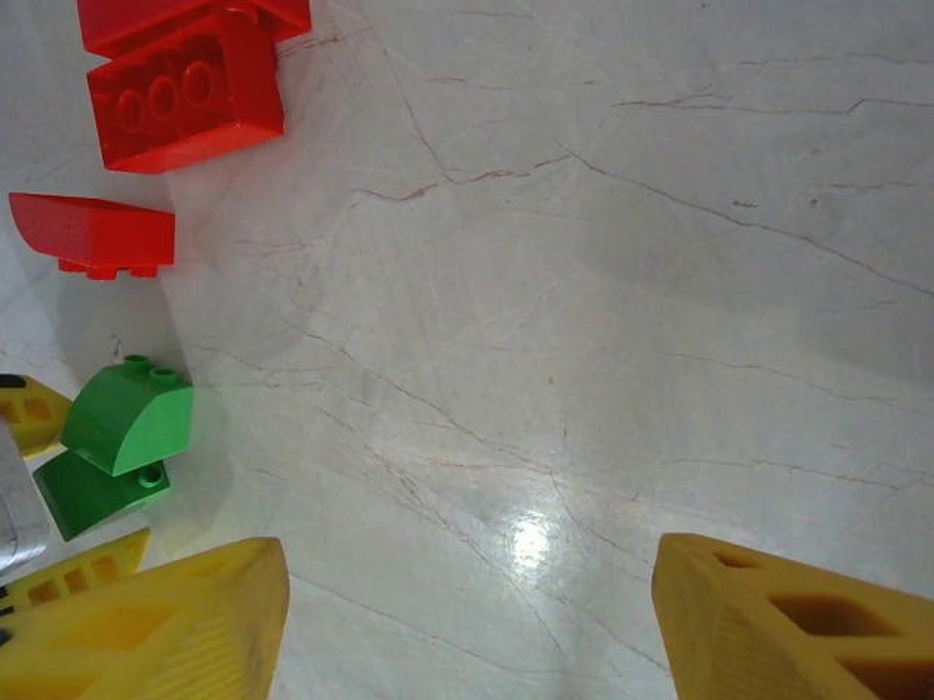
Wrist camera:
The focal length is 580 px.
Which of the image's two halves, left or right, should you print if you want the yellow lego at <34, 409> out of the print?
Right.
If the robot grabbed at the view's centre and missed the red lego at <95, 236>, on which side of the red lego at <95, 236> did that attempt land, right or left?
Right.
